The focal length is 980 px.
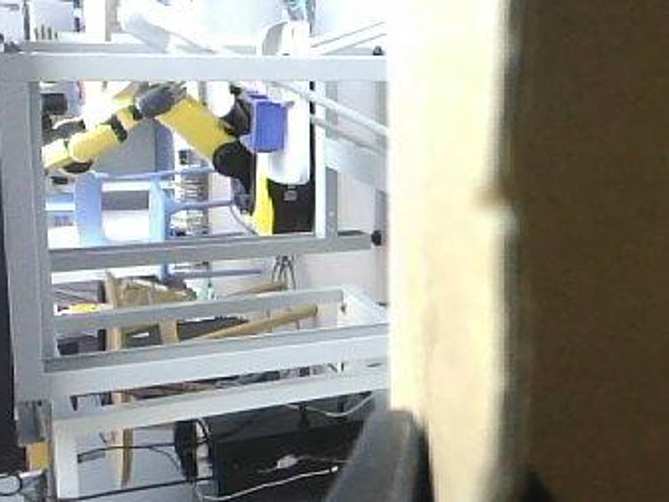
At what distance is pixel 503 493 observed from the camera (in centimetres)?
9.2

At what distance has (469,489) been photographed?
0.094m

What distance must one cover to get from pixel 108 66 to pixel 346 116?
72.2 cm

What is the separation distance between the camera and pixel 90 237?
3.674 meters

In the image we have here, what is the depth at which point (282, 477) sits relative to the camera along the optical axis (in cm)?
287.3

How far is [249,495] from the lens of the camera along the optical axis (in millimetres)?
2841

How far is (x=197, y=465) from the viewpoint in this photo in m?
2.982

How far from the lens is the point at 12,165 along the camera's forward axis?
1576 millimetres

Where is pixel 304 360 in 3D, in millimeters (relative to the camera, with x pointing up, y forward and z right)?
(-185, 1681, -49)

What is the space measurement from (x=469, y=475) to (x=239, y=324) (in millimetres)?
2554

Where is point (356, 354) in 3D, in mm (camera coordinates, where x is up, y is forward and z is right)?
(-177, 1689, 38)

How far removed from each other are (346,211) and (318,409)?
2.245 feet

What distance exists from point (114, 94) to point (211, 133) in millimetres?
308

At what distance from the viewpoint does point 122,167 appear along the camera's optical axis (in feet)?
12.431

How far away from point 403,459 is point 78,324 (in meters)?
2.382

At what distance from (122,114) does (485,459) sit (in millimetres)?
2912

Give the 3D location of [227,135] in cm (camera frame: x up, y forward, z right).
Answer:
(35.2, 302.2, -32.4)

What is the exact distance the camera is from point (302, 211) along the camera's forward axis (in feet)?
8.662
